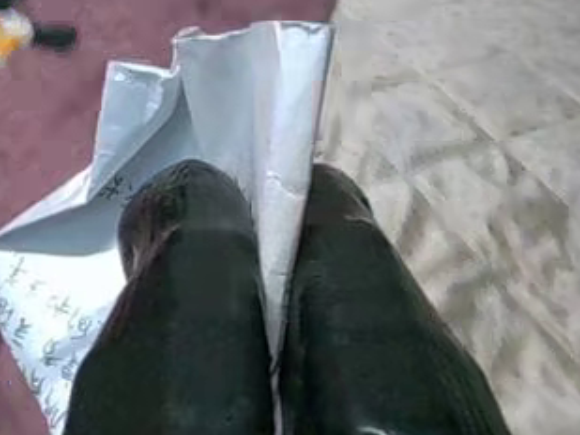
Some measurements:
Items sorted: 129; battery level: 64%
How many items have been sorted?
129 items

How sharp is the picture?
Soft and somewhat blurry

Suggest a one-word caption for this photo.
Paper

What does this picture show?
Two dark gripper fingers reach toward a creased white sheet with handwriting on it, with a reddish surface on the left and a pale, patterned one on the right.

Now determine: the surface at <427, 70> or the surface at <21, 321>, which is farther from the camera?
the surface at <427, 70>

Find the distance between the surface at <348, 323> and the camera.
6.5 cm

What distance is the crumpled white paper seen at <220, 115> from the camera at?
10.2 cm

Estimate how far from the lens the surface at <417, 100> is.
65.5 cm

